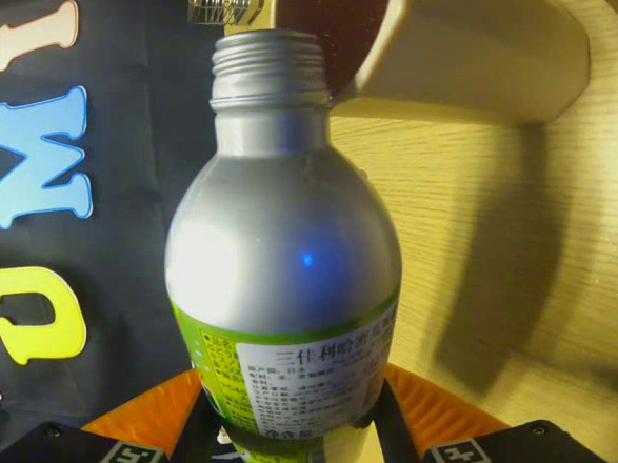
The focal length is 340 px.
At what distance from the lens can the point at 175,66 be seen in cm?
68.0

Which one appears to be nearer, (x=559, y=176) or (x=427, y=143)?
(x=559, y=176)

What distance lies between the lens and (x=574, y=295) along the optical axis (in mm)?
118

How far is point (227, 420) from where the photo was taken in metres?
0.098

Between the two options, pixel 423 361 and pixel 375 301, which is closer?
pixel 375 301

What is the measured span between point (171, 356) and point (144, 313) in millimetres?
149

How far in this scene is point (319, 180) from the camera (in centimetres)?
7.5

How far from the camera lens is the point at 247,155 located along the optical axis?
7.5 cm

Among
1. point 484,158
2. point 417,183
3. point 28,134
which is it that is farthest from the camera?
point 28,134

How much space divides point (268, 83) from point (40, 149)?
2.603ft

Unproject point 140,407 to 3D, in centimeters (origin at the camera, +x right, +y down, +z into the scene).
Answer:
(-5.8, 7.1, 9.2)

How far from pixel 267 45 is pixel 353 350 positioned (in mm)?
86

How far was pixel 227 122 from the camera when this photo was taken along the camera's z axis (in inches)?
2.93

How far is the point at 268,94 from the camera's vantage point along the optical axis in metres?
0.069

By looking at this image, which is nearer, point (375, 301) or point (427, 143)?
point (375, 301)

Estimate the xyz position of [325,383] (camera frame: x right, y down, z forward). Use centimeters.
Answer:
(0.5, 4.6, 8.1)

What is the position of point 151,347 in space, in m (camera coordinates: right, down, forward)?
(-0.383, 0.330, 0.721)

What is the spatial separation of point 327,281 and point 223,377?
0.044 m

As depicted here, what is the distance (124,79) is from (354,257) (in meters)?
0.821

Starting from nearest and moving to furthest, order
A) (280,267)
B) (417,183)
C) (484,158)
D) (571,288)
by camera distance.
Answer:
(280,267), (571,288), (484,158), (417,183)

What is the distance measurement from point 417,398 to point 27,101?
36.15 inches

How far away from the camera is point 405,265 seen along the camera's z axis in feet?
0.737

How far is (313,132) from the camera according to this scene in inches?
3.02
